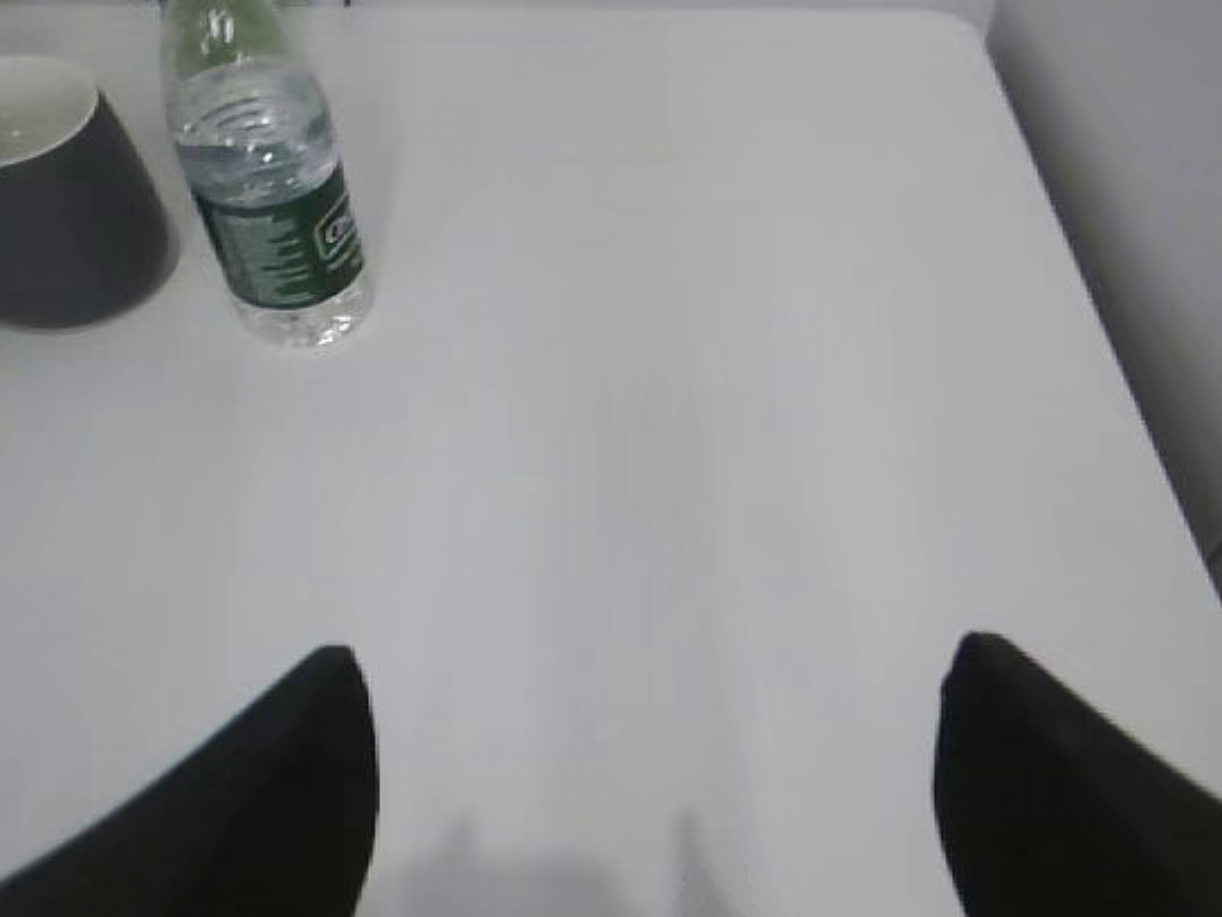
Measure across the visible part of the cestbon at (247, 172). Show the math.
True size ≈ 5.6 cm
Edges: (190, 187), (340, 148)
Size in pixels = √((340 − 190)² + (187 − 148)²) = 155 px
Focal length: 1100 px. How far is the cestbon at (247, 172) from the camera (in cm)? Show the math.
Distance from the camera = focal length × true size ÷ size in pixels = 1100 × 5.6 ÷ 155 = 39.7 cm
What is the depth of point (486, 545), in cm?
41.6
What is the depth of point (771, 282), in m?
0.504
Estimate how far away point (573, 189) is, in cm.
53.9
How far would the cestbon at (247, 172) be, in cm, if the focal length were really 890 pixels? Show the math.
Distance from the camera = focal length × true size ÷ size in pixels = 890 × 5.6 ÷ 155 = 32.2 cm
